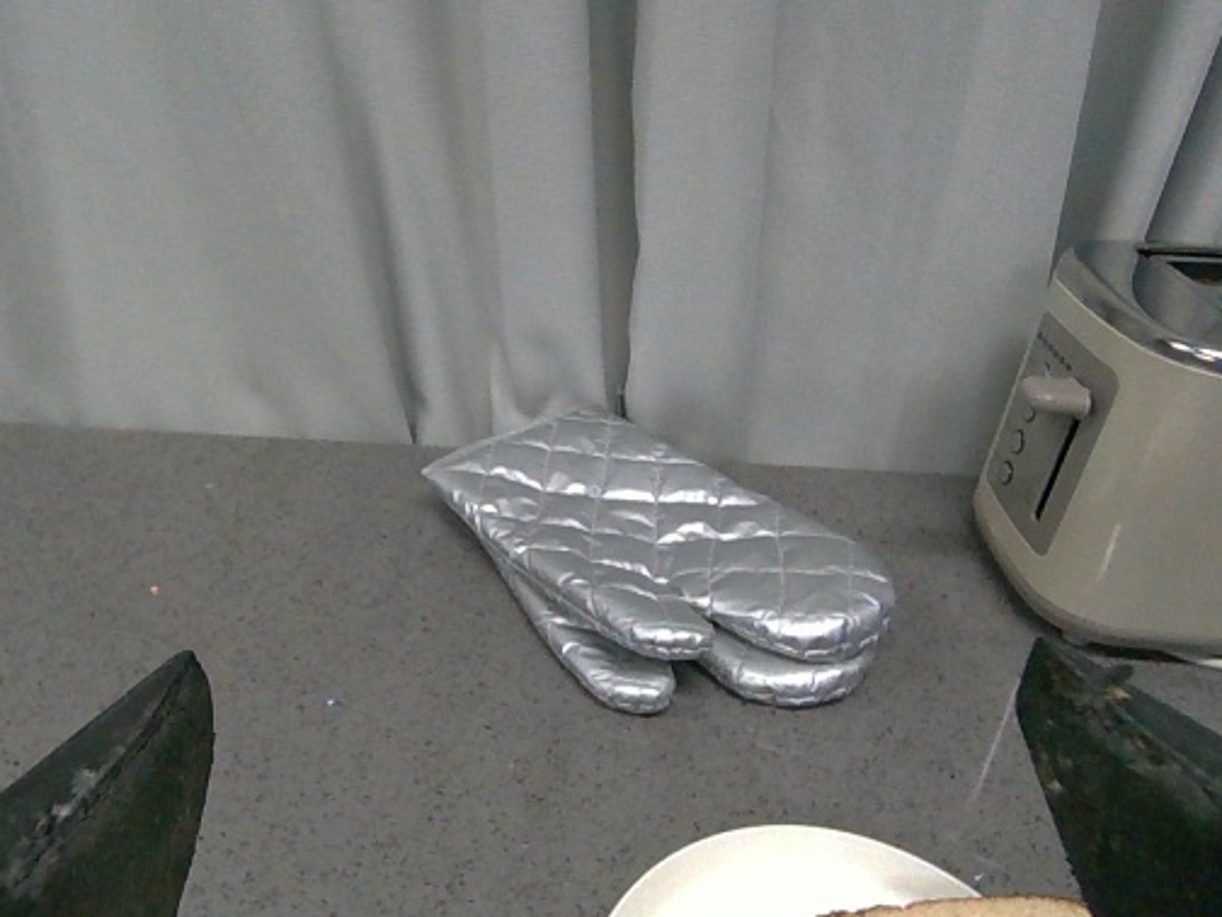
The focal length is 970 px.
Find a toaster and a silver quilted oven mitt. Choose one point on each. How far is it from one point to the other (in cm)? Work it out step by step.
Toaster: pixel (1131, 500), depth ≈ 48.1 cm
Silver quilted oven mitt: pixel (629, 532), depth ≈ 56.6 cm
Offset across the image ≈ 24.2 cm
Depth offset = 56.6 - 48.1 = 8.5 cm
Distance = sqrt(offset across the image^2 + depth offset^2) = sqrt(24.2^2 + 8.5^2) = 25.6 cm
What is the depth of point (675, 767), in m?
0.459
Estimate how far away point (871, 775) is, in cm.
45.9
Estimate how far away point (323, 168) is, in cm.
59.3
